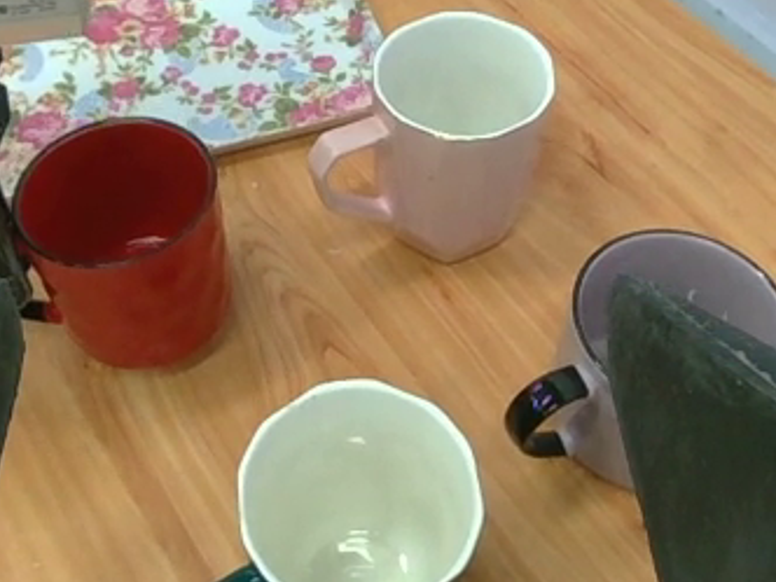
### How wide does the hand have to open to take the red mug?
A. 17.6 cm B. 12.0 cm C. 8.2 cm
C

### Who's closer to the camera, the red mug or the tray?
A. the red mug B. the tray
A

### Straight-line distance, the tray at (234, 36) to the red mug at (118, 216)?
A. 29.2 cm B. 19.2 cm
B

